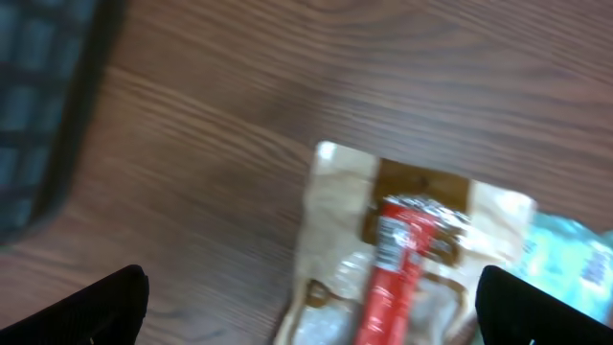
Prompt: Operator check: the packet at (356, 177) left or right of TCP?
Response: right

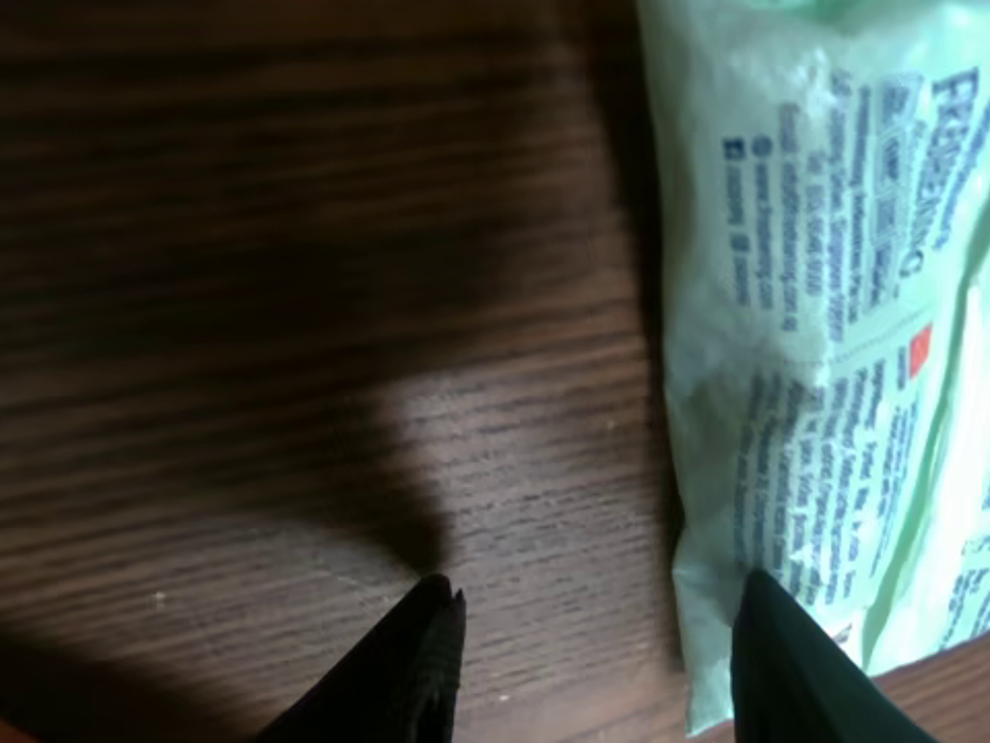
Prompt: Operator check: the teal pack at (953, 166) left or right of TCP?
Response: right

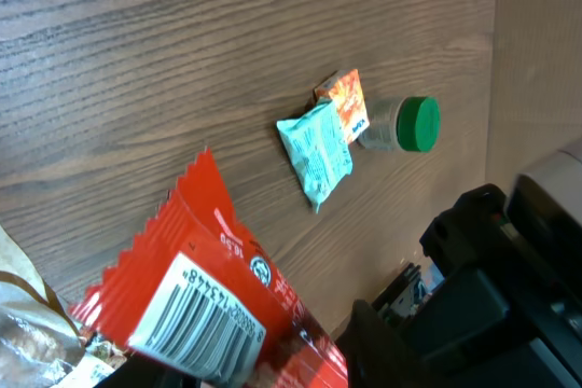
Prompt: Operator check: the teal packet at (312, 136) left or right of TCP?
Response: right

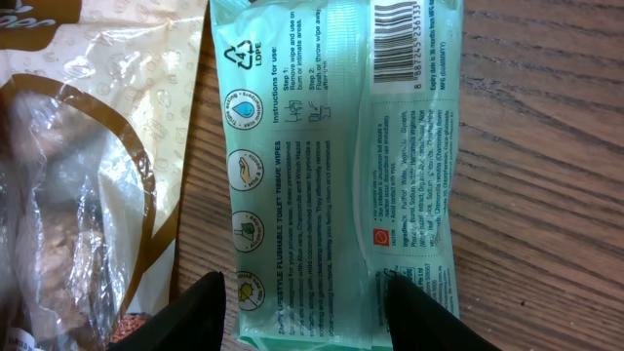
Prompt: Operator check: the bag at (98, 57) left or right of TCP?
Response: left

